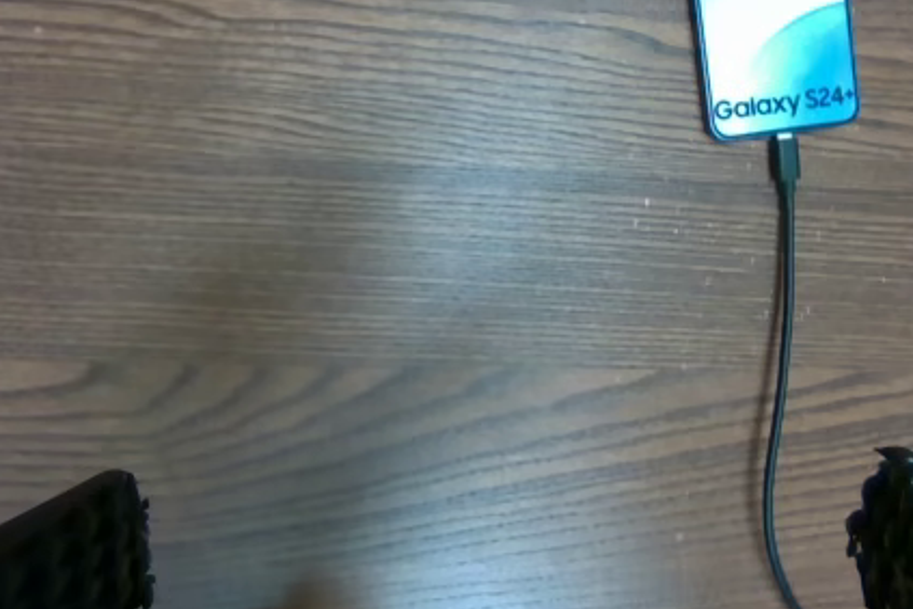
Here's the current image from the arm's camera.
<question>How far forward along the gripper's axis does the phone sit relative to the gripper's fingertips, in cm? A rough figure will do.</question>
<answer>27</answer>
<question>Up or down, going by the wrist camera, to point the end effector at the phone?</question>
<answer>up</answer>
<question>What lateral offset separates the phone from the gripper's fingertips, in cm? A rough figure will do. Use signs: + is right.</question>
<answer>13</answer>
